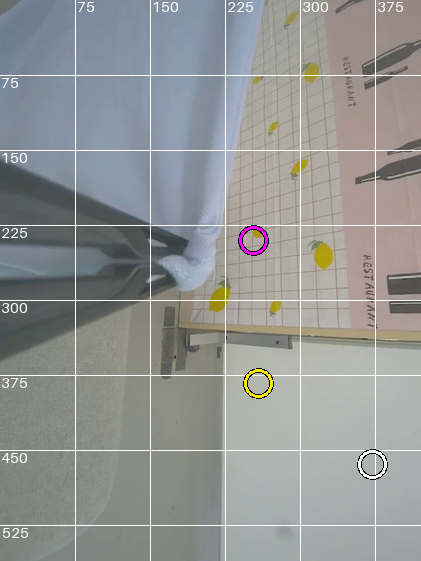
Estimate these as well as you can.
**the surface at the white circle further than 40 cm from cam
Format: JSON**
{"estimate": true}

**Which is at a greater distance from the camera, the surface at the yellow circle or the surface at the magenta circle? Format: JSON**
{"estimate": "surface at the yellow circle"}

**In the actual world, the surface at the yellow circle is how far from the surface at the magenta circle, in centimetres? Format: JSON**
{"estimate_cm": 51.5}

